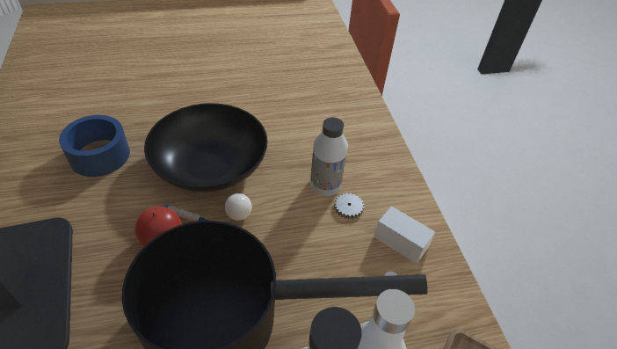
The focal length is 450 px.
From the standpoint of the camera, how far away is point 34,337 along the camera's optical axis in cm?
53.7

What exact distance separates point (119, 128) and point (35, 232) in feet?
0.661

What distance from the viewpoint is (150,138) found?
2.391 ft

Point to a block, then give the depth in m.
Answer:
(403, 234), 0.636 m

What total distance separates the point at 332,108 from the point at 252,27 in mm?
334

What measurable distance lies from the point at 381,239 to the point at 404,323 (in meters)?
0.329

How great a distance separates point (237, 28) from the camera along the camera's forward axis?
1.058 meters

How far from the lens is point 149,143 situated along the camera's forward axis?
724 millimetres

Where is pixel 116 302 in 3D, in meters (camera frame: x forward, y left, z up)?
(0.584, 0.250, -0.167)

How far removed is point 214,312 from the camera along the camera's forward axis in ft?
1.898

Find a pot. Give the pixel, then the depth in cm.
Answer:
(221, 299), 59.2 cm

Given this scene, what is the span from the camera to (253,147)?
766 mm

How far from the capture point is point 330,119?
25.89 inches

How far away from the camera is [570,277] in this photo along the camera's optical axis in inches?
63.49

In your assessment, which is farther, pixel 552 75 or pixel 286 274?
pixel 552 75

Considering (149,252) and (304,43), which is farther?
(304,43)

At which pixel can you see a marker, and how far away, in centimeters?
(185, 214), 67.3 centimeters

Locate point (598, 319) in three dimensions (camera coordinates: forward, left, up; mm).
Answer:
(1507, -958, -480)

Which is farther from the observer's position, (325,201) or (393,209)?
(325,201)

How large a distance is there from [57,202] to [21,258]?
0.348ft
